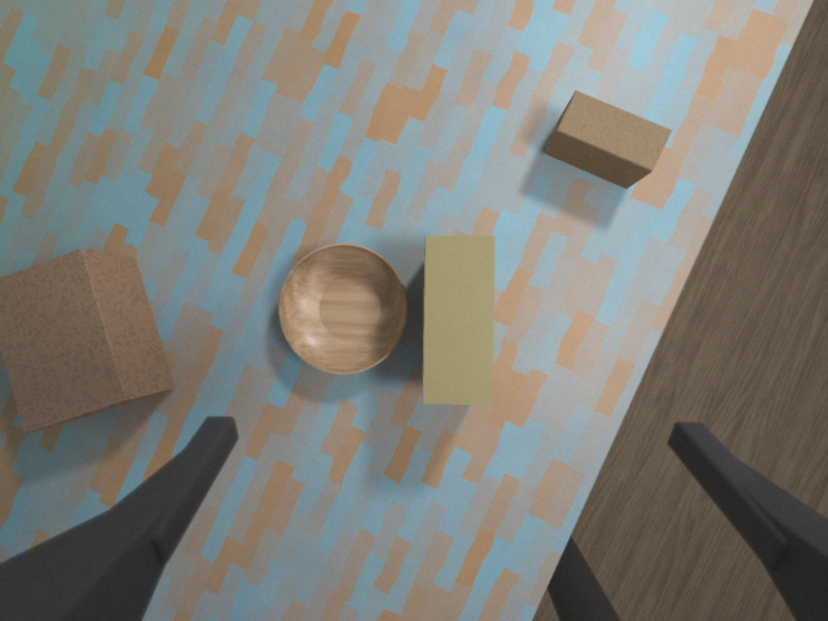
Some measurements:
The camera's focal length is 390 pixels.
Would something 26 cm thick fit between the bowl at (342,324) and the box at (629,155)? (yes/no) No.
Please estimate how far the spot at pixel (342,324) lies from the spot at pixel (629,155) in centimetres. ~27 cm.
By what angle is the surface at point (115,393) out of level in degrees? ~0°.
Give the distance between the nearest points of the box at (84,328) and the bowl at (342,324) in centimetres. ~12 cm.
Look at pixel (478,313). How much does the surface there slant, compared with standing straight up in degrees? ~90°.
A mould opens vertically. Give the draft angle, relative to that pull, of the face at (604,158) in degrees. ~1°.
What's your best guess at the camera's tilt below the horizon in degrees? ~86°.
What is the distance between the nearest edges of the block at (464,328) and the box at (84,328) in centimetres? ~23 cm.
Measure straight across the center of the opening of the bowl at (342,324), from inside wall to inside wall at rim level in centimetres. ~11 cm.
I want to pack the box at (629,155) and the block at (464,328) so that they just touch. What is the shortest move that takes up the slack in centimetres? ~10 cm.
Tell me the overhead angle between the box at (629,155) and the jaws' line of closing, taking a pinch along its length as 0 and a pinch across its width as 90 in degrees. ~25°.
